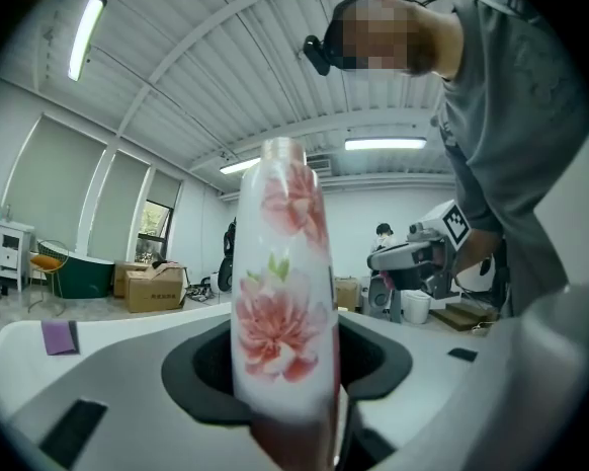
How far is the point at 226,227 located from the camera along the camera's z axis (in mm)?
4380

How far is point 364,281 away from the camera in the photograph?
9.009 feet

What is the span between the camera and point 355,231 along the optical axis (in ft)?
10.171

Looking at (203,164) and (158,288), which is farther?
(203,164)

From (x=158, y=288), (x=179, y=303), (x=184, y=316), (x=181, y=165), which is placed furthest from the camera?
(x=181, y=165)

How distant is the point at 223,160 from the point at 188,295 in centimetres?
289.1

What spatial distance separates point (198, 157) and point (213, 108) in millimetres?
1449

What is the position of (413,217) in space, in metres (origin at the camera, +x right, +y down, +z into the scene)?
(2.506, -0.405, 2.768)

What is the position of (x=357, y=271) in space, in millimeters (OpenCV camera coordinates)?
(1296, 736, 2941)

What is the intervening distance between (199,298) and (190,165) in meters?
2.913

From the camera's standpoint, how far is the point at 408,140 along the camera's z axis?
1656 millimetres

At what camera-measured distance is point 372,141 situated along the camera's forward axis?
181.5cm

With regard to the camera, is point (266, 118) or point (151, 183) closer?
point (266, 118)

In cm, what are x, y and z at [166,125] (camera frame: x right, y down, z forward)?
(-218.5, -195.8, 181.8)

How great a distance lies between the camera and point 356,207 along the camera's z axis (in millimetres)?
3173

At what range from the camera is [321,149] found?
2604mm

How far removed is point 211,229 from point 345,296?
145.88 inches

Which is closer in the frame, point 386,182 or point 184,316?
point 184,316

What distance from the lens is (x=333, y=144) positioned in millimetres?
2441

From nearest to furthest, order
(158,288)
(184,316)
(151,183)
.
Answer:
1. (184,316)
2. (158,288)
3. (151,183)

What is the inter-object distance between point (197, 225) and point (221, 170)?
1625mm

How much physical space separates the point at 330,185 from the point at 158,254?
3.740m

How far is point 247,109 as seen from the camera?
1812mm
